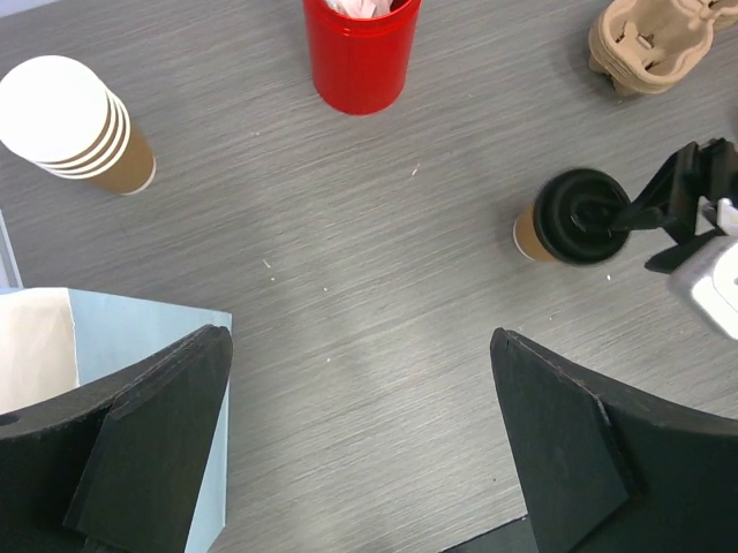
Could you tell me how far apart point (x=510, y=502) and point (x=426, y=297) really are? Measured in 3D, the distance from point (x=510, y=502) to point (x=426, y=297) is 8.8 inches.
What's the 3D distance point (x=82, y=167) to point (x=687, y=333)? The vector from point (x=82, y=167) to point (x=687, y=333) has a length of 24.1 inches.
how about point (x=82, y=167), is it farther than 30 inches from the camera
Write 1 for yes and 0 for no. 0
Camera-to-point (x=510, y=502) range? The distance between the camera and point (x=510, y=502) comes out to 17.9 inches.
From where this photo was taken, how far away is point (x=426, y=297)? The depth of point (x=426, y=297) is 18.8 inches.
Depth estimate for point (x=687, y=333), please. Point (x=687, y=333) lies at roughly 19.1 inches from the camera.
